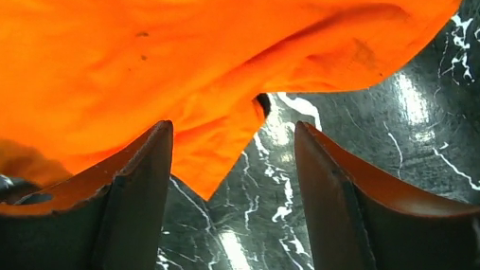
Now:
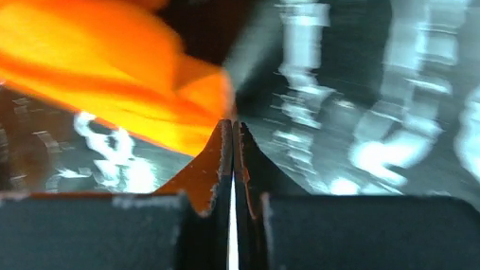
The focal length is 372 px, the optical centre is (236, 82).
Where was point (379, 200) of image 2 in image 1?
on the gripper
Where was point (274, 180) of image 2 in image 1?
on the gripper
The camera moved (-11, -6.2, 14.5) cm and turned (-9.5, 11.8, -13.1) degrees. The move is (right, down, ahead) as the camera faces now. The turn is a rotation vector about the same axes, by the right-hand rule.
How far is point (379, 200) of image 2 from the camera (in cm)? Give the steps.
In image 1: it moves with the camera, so can't triangulate
Estimated depth ~ 3.4 cm
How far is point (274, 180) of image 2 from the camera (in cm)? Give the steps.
In image 1: it moves with the camera, so can't triangulate
Estimated depth ~ 8.8 cm
